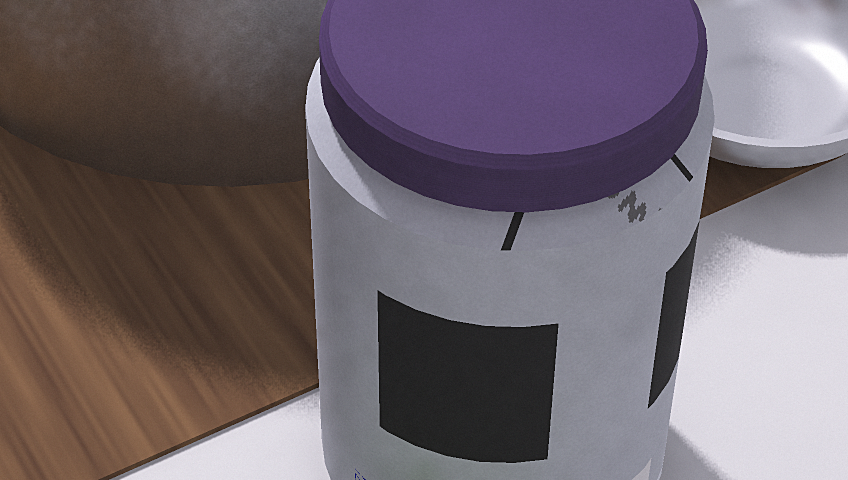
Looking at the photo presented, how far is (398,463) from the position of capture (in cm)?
43.8

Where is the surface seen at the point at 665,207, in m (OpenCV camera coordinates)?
(0.046, -0.006, 0.388)

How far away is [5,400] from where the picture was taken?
0.50m

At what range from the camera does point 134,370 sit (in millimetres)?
507

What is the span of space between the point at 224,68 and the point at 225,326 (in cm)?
6.6

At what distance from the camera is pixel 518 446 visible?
0.42 m

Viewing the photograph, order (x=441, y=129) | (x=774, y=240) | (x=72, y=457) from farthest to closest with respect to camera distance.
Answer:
(x=774, y=240) → (x=72, y=457) → (x=441, y=129)

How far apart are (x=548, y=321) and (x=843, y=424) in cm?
13.3

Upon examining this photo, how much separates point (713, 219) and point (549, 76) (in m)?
0.17

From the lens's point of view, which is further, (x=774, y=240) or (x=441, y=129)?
(x=774, y=240)

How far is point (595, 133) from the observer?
1.223 feet

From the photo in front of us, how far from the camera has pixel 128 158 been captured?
548 millimetres

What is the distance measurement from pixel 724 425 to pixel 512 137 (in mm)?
153

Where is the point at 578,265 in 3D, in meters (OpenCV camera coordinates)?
(0.029, 0.005, 0.385)

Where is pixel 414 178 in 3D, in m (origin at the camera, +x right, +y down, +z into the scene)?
(-0.002, -0.011, 0.378)

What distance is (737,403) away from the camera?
50.3 cm

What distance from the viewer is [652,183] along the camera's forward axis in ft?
1.27

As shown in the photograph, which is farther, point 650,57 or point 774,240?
point 774,240

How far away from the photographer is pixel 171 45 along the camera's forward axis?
20.22 inches

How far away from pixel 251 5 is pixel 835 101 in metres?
0.17

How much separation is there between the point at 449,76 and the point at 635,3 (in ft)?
0.14

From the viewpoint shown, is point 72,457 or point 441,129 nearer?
point 441,129

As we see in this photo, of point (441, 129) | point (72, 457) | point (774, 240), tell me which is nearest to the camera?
point (441, 129)
